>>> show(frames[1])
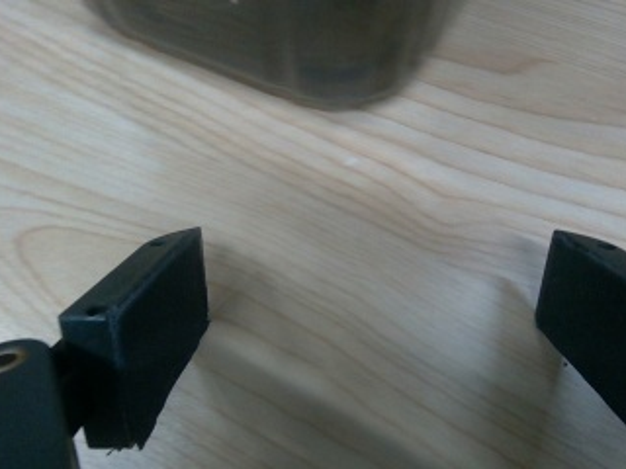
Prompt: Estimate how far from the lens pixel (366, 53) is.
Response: 0.124 meters from the camera.

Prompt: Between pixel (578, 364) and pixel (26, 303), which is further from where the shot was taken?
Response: Pixel (26, 303), it's more distant.

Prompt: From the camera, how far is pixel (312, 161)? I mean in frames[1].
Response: It's roughly 0.123 meters from the lens.

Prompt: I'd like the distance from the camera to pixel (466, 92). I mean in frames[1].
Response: Depth: 0.132 meters.

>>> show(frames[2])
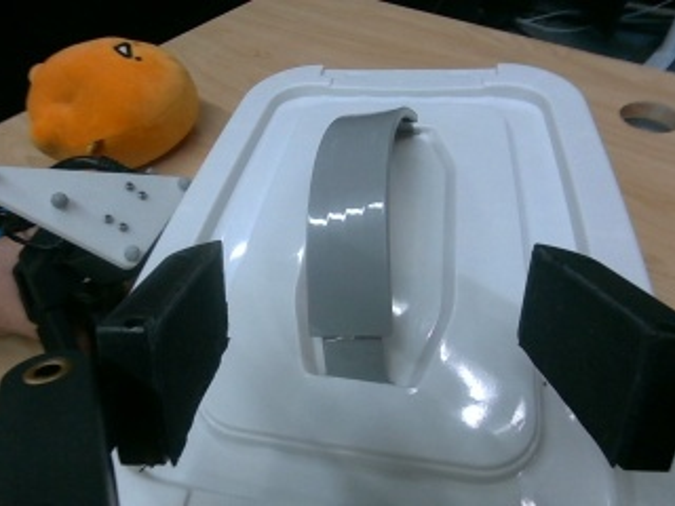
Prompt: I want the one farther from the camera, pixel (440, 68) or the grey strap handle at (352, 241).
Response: It's pixel (440, 68).

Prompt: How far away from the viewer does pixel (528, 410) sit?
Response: About 0.108 meters from the camera.

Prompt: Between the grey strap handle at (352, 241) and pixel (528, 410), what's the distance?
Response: Roughly 0.062 meters in a straight line.

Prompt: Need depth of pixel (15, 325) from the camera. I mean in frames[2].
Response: That's 0.233 meters.

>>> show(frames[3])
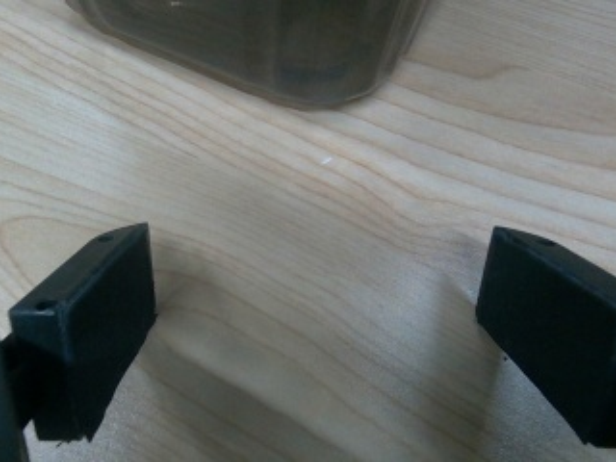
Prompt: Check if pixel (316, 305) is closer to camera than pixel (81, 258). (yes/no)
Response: no

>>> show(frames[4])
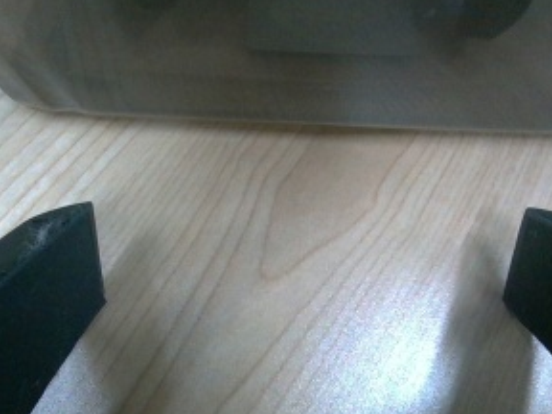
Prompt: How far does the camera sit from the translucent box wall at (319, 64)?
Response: The camera is 0.089 meters from the translucent box wall at (319, 64).

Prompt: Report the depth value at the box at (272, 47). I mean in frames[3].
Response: That's 0.118 meters.

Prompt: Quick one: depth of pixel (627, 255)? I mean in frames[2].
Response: Roughly 0.144 meters from the viewpoint.

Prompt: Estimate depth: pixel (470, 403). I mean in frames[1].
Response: I'd say 0.091 meters.

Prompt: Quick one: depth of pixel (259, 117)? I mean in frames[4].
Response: Depth: 0.108 meters.

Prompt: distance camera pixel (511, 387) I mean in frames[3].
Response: That's 0.097 meters.

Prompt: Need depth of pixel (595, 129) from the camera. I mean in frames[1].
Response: The depth is 0.123 meters.

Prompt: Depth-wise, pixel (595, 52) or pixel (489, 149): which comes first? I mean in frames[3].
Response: Should be pixel (489, 149).

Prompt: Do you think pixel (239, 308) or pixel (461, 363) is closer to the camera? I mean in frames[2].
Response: Pixel (461, 363) is closer.

